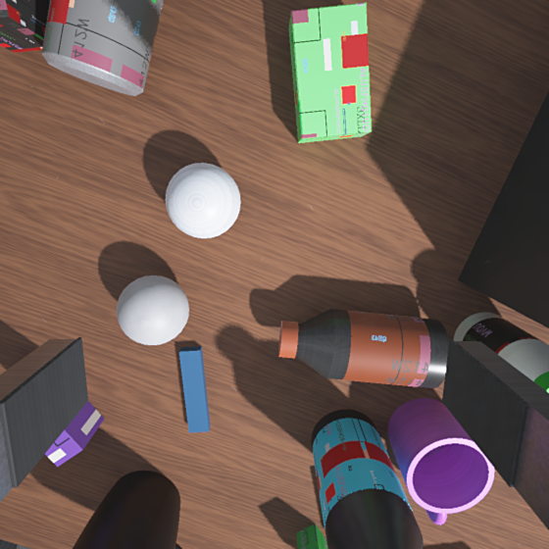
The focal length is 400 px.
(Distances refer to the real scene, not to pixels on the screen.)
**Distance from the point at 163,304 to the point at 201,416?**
0.129 m

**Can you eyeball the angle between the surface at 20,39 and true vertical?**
0°

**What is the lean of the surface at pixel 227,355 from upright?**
90°

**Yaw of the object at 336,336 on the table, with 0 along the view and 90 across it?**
81°

